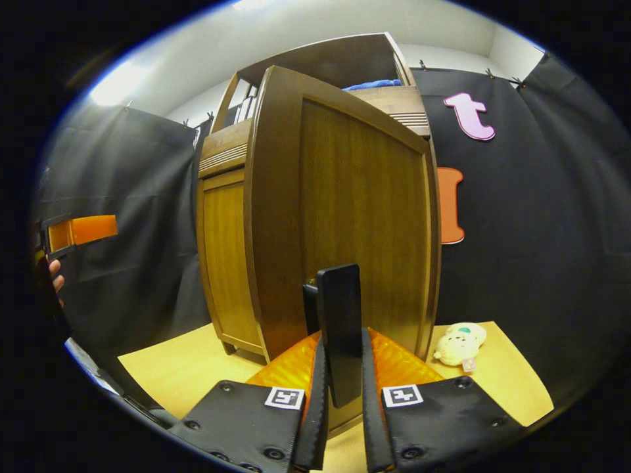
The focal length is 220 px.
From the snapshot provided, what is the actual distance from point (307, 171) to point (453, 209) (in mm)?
637

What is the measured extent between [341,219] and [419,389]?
0.477ft

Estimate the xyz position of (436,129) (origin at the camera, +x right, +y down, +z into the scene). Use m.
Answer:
(0.415, -0.443, 0.572)

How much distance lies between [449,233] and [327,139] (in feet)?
2.047

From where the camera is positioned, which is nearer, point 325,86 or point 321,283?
point 321,283

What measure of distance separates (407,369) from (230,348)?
672mm

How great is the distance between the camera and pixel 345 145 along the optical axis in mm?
170

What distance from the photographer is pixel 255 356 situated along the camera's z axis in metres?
0.565

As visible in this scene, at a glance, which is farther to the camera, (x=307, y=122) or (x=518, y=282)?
(x=518, y=282)

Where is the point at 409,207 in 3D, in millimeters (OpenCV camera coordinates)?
(118, -43, 246)

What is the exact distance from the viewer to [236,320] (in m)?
0.482

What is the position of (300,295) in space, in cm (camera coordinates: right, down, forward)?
(-1.2, 4.7, 14.4)

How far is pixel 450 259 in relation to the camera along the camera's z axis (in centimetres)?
60.3

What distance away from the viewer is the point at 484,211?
20.88 inches

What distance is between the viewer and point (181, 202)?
1.021 m

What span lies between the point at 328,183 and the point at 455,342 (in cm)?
58.7

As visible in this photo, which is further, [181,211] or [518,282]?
[181,211]

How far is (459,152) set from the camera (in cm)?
54.7

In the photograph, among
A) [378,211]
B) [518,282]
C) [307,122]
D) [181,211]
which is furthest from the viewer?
[181,211]

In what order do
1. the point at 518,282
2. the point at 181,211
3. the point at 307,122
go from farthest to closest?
the point at 181,211, the point at 518,282, the point at 307,122

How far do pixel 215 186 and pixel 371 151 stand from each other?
0.408m

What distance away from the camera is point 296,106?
133 millimetres

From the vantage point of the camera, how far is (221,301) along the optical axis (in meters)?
0.498
